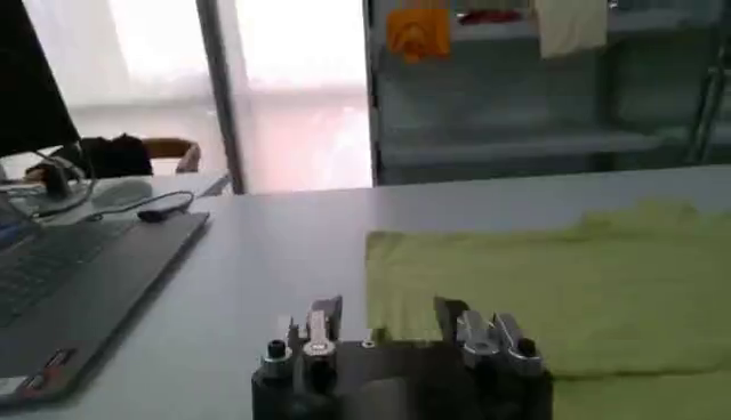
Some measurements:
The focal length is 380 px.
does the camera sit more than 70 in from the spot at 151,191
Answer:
Nope
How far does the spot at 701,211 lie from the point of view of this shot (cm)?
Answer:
50.2 cm
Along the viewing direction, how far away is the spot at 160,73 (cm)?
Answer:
172.7 cm
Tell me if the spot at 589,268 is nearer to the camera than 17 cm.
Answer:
Nope
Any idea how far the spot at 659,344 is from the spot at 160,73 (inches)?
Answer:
79.0 in
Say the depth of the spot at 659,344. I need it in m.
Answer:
0.279 m
